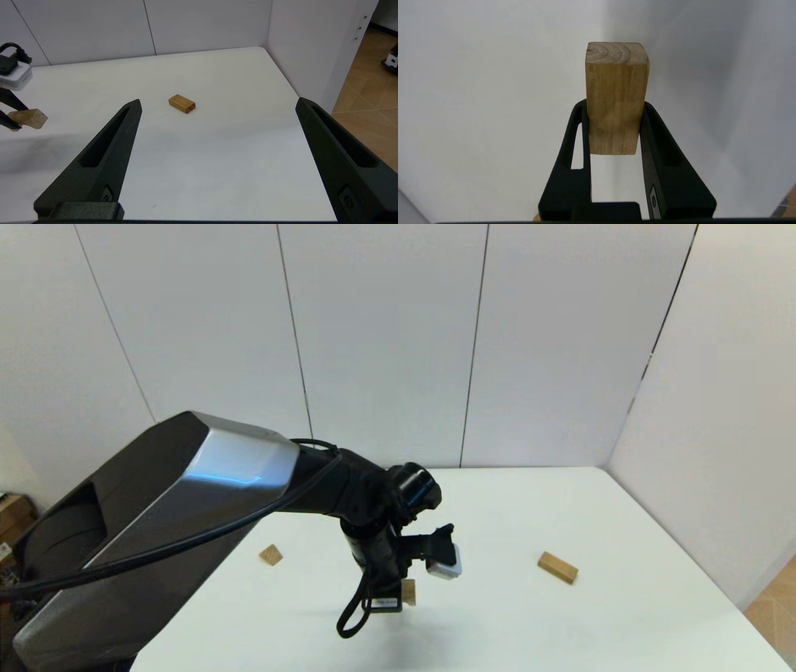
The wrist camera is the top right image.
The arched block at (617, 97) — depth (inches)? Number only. 3.9
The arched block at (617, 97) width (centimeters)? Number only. 2.9
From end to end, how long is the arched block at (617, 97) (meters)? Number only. 0.064
